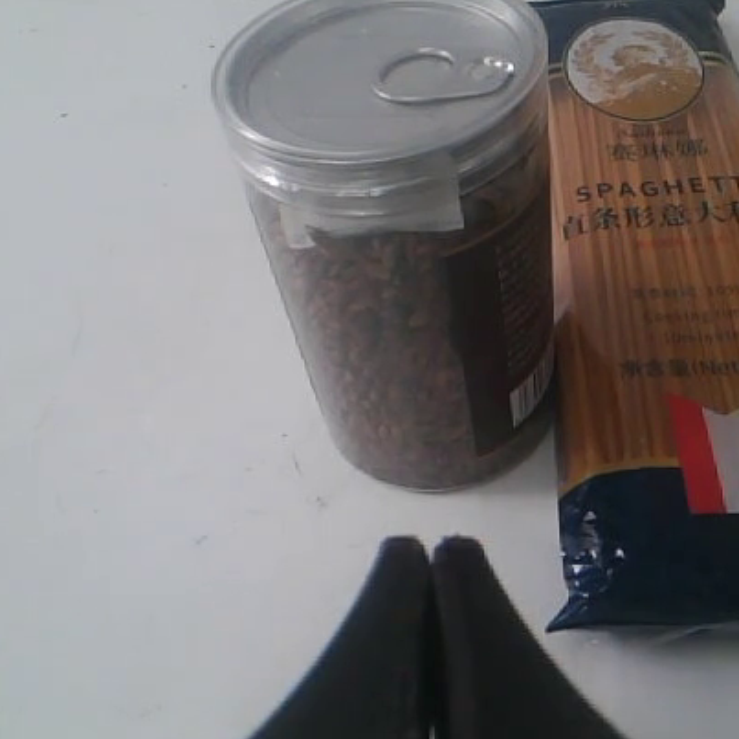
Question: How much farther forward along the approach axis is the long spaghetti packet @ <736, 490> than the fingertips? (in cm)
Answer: Around 9.7 cm to go.

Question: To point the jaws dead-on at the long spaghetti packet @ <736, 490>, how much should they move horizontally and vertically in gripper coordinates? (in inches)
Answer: Go 3.0 in right and 1.4 in down.

